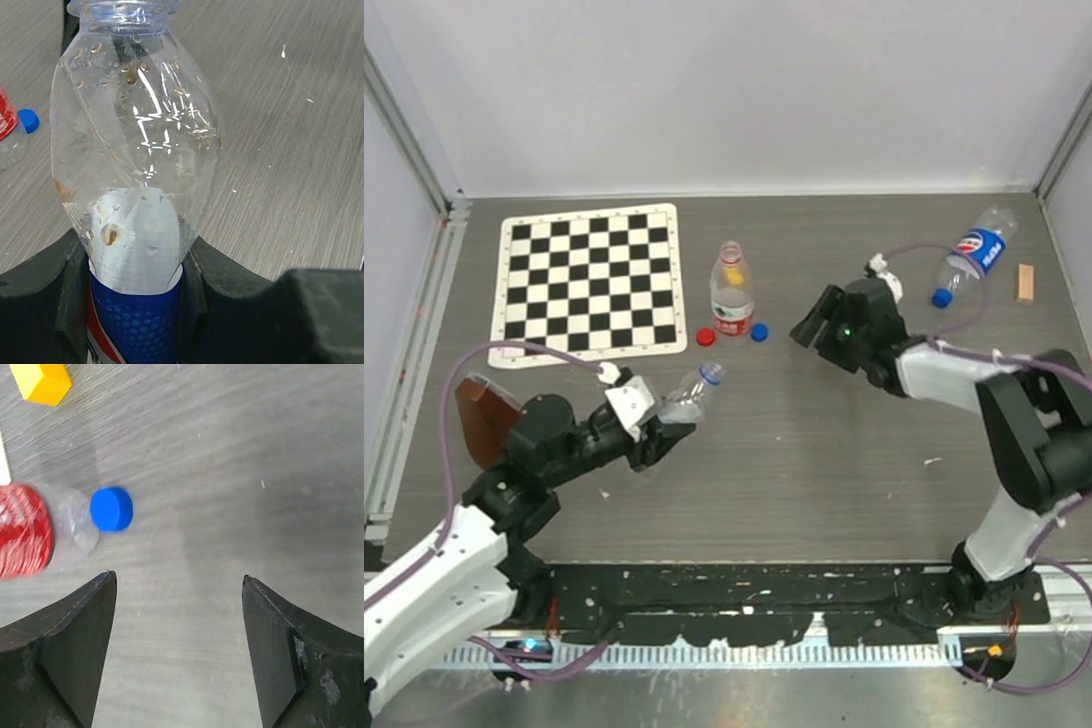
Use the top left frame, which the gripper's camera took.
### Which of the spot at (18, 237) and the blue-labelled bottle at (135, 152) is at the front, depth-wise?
the blue-labelled bottle at (135, 152)

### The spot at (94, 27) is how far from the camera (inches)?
around 3.4 inches

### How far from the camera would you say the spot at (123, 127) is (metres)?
around 0.080 metres

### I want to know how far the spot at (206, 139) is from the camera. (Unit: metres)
around 0.087 metres

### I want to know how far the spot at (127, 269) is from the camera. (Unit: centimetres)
around 8.5 centimetres

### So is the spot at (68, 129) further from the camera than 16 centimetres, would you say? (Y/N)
N

